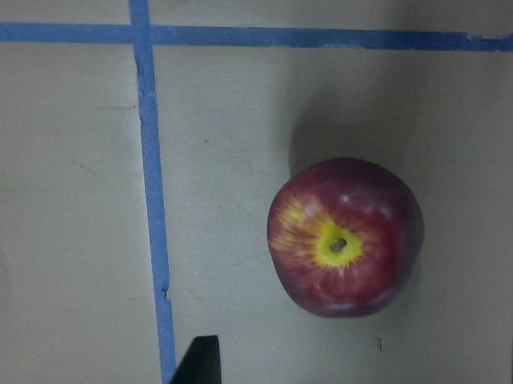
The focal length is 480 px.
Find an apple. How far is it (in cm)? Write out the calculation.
Position in the image: (345, 220)
Endpoints: (267, 237), (422, 237)
Apparent span = 422 - 267 = 155 px
Real span ~ 7.3 cm
Distance = focal length * real span / apparent span = 480 * 7.3 / 155 = 22.6 cm
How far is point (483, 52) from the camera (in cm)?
26.4
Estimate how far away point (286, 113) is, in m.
0.270
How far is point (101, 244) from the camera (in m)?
0.289
